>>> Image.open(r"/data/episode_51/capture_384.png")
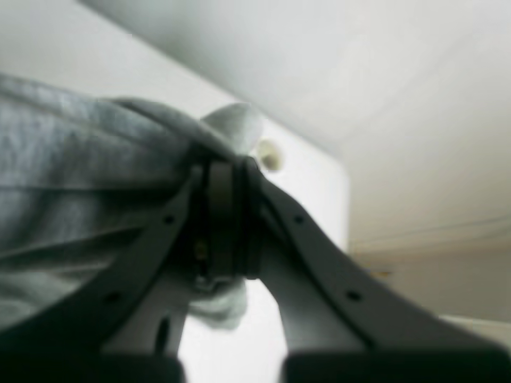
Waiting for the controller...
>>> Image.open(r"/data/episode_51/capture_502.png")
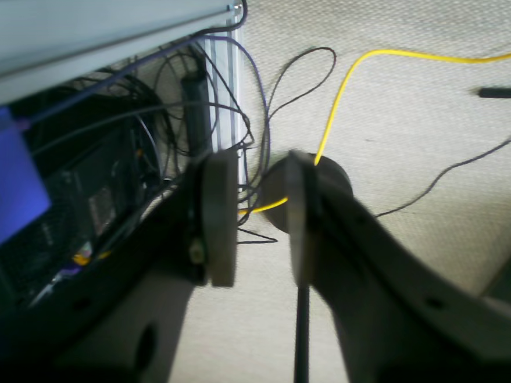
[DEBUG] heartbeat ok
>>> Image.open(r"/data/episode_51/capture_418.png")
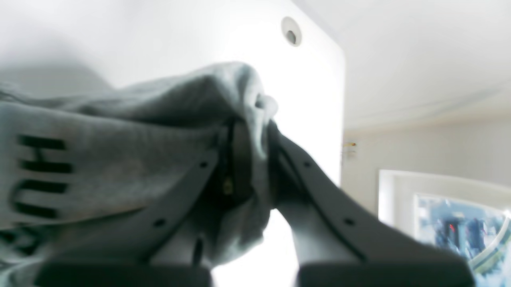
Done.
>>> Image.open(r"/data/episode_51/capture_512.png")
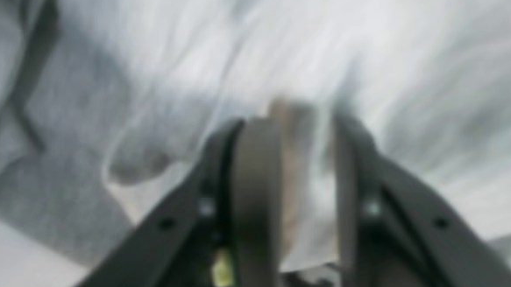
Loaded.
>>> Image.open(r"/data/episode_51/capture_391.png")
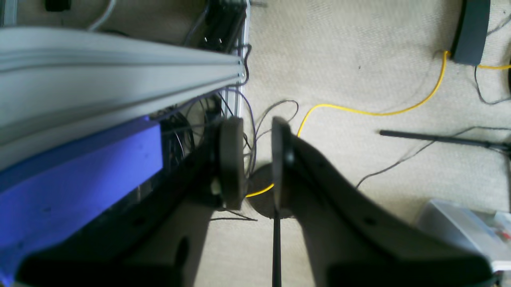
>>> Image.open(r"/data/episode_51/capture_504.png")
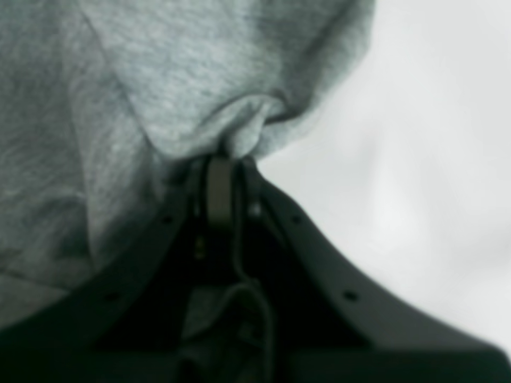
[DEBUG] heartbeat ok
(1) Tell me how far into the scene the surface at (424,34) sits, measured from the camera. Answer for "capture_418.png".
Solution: The distance between the lens and the surface at (424,34) is 62.4 centimetres.
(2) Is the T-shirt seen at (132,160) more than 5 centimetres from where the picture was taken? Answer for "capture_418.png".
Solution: Yes.
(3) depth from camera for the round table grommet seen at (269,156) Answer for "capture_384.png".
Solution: The distance from the camera to the round table grommet seen at (269,156) is 54.6 centimetres.
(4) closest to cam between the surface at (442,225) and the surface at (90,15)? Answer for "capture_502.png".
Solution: Checking the surface at (442,225) against the surface at (90,15), the one with less depth is the surface at (90,15).
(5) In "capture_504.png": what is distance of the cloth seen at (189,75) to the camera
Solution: The depth of the cloth seen at (189,75) is 10.8 centimetres.
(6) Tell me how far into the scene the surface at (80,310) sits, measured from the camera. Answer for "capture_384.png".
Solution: The distance between the camera and the surface at (80,310) comes out to 5.2 centimetres.
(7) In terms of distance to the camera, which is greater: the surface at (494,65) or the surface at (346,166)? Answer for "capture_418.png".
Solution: Seen from the camera, of the surface at (494,65) and the surface at (346,166) the further one is the surface at (346,166).
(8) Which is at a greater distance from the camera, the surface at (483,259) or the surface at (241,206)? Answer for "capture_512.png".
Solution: Of the surface at (483,259) and the surface at (241,206), the more distant from the viewpoint is the surface at (241,206).
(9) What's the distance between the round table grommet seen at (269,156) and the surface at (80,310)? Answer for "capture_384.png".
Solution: The Euclidean distance from the round table grommet seen at (269,156) to the surface at (80,310) measures 50.4 centimetres.
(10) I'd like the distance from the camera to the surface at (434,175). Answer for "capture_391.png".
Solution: The scene depth at the surface at (434,175) is 71.9 centimetres.
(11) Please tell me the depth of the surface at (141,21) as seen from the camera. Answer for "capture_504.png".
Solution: Along the camera's viewing axis, the surface at (141,21) is 10.3 centimetres out.
